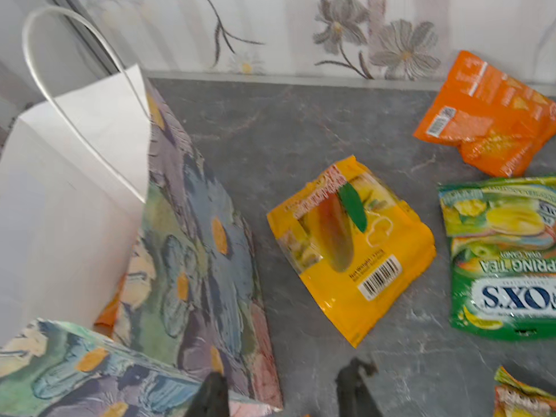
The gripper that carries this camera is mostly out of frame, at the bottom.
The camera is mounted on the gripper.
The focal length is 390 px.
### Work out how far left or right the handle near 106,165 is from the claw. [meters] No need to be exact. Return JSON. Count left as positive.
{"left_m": 0.15}

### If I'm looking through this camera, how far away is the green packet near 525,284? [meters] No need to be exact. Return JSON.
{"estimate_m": 0.37}

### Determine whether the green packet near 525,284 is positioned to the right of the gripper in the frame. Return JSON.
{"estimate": true}

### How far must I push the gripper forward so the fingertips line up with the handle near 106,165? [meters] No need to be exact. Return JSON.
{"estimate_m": 0.25}

